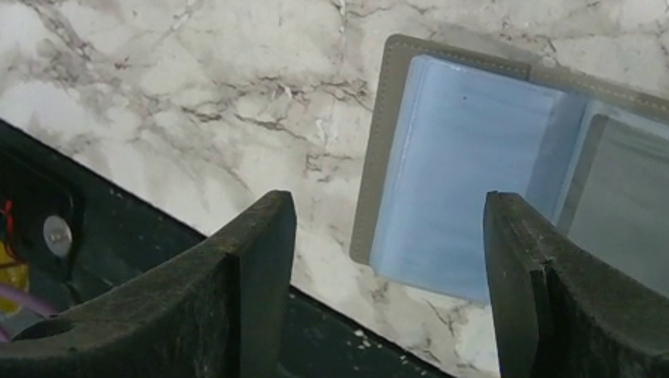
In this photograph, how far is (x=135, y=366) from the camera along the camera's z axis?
0.222 feet

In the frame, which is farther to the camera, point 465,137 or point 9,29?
point 9,29

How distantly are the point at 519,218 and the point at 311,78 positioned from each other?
210mm

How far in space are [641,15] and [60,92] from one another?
361mm

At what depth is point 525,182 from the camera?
0.24 metres

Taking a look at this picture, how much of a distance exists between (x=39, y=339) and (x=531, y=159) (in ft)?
0.65

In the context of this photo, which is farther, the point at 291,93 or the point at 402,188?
the point at 291,93

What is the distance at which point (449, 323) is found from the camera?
300 mm

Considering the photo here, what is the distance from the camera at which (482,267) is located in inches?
10.29

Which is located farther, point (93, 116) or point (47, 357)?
point (93, 116)

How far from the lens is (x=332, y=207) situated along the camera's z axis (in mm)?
326

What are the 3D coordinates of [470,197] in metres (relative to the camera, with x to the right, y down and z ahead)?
(0.054, 0.003, 0.252)

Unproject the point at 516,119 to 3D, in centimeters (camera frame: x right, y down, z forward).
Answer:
(6.9, -2.6, 23.7)

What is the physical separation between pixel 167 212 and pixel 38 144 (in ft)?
0.42

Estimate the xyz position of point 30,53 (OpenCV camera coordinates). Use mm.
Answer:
(-199, -91, 451)

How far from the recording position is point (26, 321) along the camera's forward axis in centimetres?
52.1

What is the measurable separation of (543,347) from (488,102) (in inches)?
6.41

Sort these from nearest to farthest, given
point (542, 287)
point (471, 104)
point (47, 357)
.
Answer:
point (47, 357), point (542, 287), point (471, 104)

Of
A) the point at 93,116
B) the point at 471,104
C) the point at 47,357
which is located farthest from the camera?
the point at 93,116

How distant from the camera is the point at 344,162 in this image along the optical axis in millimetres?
315

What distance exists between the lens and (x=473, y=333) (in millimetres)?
293

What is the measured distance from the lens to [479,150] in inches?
9.64

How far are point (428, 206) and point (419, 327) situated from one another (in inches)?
3.05
